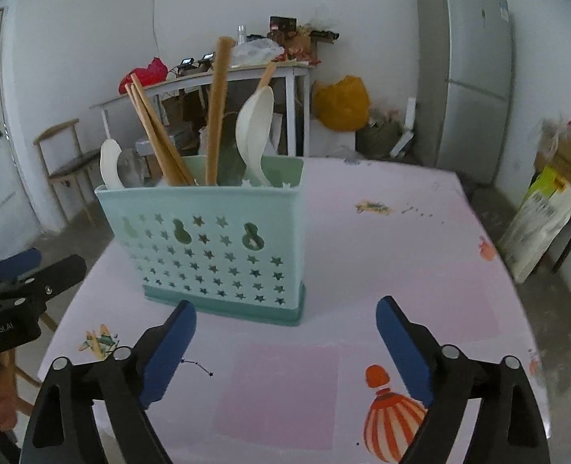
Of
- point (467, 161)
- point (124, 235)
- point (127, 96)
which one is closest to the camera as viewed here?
point (124, 235)

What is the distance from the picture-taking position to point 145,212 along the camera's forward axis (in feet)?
0.578

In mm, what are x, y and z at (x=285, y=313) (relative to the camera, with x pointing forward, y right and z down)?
(221, 0, 75)

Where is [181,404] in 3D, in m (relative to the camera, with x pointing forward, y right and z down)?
(0.159, -0.087, 0.145)

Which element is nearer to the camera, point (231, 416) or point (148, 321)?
point (231, 416)

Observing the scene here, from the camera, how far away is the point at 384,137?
1726mm

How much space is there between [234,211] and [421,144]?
2.061 m

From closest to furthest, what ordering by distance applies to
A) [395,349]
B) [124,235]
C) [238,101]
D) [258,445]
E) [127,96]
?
[395,349], [258,445], [124,235], [127,96], [238,101]

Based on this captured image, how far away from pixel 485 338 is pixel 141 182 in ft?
1.320

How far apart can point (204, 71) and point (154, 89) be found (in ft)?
1.055

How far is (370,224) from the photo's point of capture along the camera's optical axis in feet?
1.159

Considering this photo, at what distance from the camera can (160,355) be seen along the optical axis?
0.067 meters

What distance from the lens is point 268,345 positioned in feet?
0.689

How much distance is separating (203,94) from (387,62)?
1.623 metres

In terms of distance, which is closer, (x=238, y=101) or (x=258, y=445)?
(x=258, y=445)

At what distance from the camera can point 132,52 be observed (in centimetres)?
151.2

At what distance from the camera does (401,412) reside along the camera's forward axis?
0.478 feet

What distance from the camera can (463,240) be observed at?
31.1 cm

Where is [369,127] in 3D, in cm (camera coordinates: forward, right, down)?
(165.8, 62.3, -77.3)

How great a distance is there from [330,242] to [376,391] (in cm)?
19.7

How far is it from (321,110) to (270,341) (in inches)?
66.29

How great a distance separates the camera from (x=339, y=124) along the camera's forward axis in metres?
1.578

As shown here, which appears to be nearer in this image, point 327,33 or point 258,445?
point 258,445
